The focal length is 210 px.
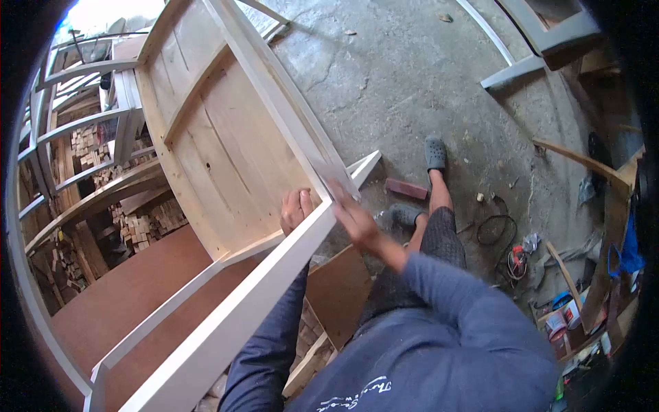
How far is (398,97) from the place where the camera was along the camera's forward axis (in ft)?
3.342

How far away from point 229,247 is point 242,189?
0.247 m

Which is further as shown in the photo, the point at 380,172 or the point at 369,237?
the point at 380,172

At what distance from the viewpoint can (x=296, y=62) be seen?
1122 mm

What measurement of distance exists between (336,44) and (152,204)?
212.3 cm

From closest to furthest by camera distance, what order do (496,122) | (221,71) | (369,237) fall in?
(369,237) < (221,71) < (496,122)

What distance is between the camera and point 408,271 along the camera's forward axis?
382 mm

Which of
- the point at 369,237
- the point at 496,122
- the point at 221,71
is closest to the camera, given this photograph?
the point at 369,237

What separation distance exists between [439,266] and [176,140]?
0.931 metres

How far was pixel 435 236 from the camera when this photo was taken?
60.9 centimetres

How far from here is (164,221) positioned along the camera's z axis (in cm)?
164.9

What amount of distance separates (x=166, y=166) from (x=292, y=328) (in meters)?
0.735

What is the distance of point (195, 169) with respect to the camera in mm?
641

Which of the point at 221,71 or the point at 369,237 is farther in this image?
the point at 221,71

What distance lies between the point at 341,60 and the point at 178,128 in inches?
38.20

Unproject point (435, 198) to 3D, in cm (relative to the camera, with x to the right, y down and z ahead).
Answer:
(46.9, -4.0, 84.7)

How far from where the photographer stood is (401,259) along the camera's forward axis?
1.269ft

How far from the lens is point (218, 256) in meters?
0.699

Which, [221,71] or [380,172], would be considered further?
[380,172]

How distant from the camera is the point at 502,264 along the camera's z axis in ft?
3.685

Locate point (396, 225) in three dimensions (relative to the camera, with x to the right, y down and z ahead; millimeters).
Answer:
(421, 114, 1276)

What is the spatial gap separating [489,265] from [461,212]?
52.5 cm

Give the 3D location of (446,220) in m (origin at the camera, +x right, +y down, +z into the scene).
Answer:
(0.413, 0.046, 0.665)
